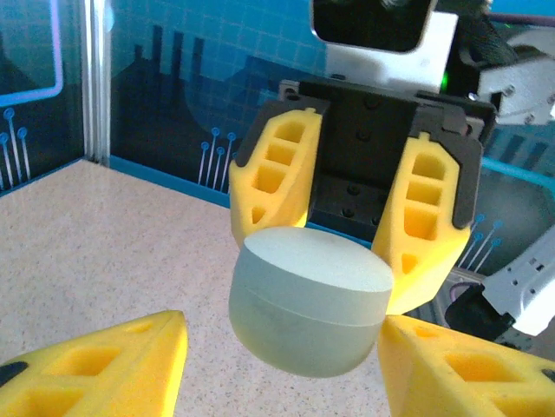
* **greater camera distance (the closed pale green case located at (303, 304), the surface at (543, 292)):** surface at (543, 292)
* **depth of the surface at (256, 226) (cm):** 10.9
* **the surface at (453, 317) observed depth (cm):** 41.9
* **depth to the surface at (10, 218) (cm):** 53.2
* **the surface at (355, 76) depth value (cm):** 15.5
